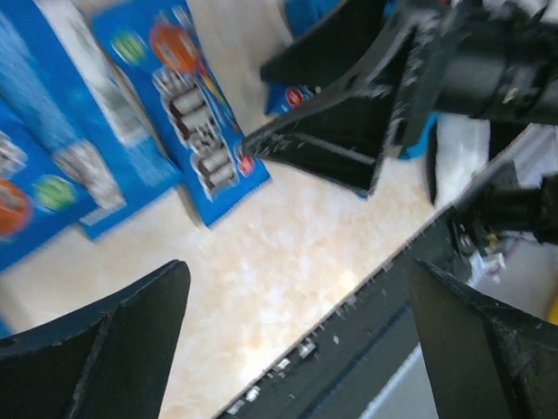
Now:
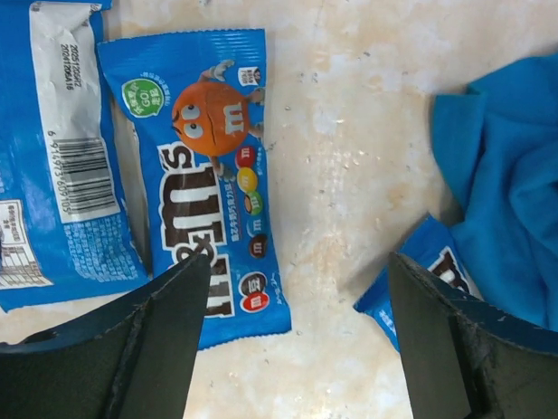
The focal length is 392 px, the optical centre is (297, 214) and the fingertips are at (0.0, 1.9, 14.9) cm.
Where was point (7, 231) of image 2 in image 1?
[90, 165]
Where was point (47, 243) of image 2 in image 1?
[120, 165]
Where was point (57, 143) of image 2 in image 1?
[99, 90]
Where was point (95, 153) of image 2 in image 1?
[118, 94]
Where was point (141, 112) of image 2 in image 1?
[132, 56]
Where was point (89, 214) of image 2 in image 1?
[134, 134]
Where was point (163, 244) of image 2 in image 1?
[182, 141]
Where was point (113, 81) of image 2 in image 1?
[104, 42]
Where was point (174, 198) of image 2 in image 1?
[178, 105]
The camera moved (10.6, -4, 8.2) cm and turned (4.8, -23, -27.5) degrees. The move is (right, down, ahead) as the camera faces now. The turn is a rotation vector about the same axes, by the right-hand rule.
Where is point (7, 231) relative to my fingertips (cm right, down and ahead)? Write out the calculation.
In image 1: (90, 165)
Lens distortion: small
With the camera's turn undone = (90, 165) rotated by (-4.8, 23, 27.5) degrees = (292, 156)
Shift in x = 292 − 7 = 285 px
Pixels from centre = 292 − 297 = -5 px
Depth = (focal length × move right − pixels from centre × move ahead) / shift = (392 × 10.6 − (-5) × 8.2) / 285 = (4155.2 − (-41)) / 285 = 4196.2 / 285 = 14.7 cm
Right of the camera = (x − centre x) × depth / focal length = (7 − 297) × 14.7 / 392 = -10.9 cm
Down from the camera = (y − centre y) × depth / focal length = (231 − 214) × 14.7 / 392 = 0.6 cm
Offset = (right, down, depth) − fingertips = (-10.9, 0.6, 14.7) − (0.0, 1.9, 14.9) = (-10.9, -1.3, -0.2) cm
Is that point where the fingertips would close? no
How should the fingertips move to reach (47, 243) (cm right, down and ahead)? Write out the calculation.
In image 1: (120, 165)
Lens distortion: small
With the camera's turn undone = (120, 165) rotated by (-4.8, 23, 27.5) degrees = (314, 166)
Shift in x = 314 − 47 = 267 px
Pixels from centre = 314 − 297 = 17 px
Depth = (focal length × move right − pixels from centre × move ahead) / shift = (392 × 10.6 − 17 × 8.2) / 267 = (4155.2 − 139.4) / 267 = 4015.8 / 267 = 15.0 cm
Right of the camera = (x − centre x) × depth / focal length = (47 − 297) × 15.0 / 392 = -9.6 cm
Down from the camera = (y − centre y) × depth / focal length = (243 − 214) × 15.0 / 392 = 1.1 cm
Offset = (right, down, depth) − fingertips = (-9.6, 1.1, 15.0) − (0.0, 1.9, 14.9) = (-9.6, -0.8, 0.1) cm
Is that point where the fingertips would close? no
